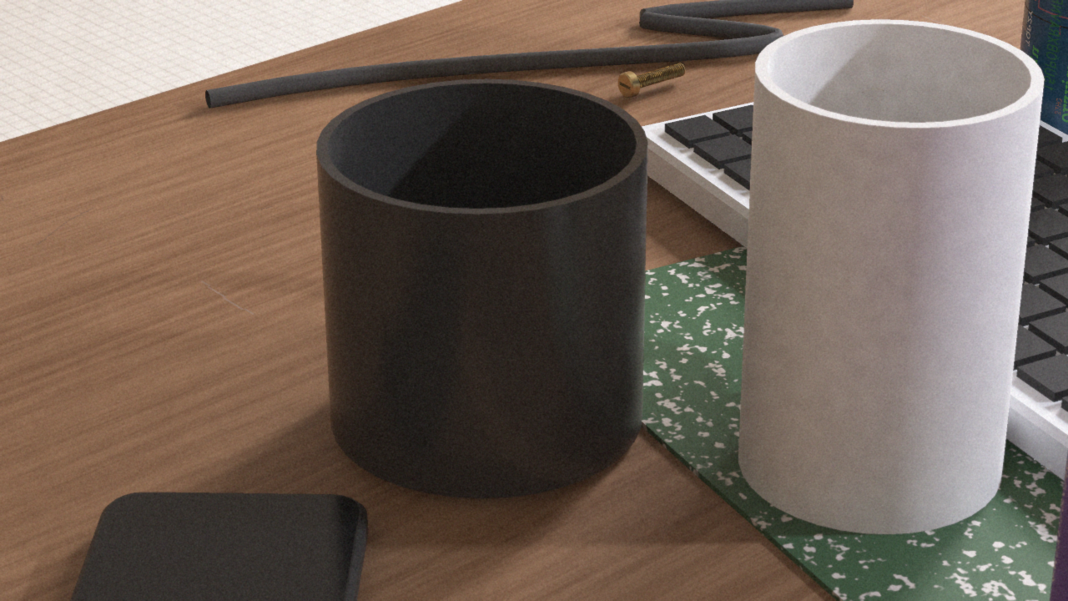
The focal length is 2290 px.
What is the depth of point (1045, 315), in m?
0.656
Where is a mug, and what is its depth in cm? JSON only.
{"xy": [884, 270], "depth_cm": 55.0}
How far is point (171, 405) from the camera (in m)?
0.648
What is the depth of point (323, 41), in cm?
280.9
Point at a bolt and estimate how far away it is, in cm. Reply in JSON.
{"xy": [637, 82], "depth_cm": 84.0}
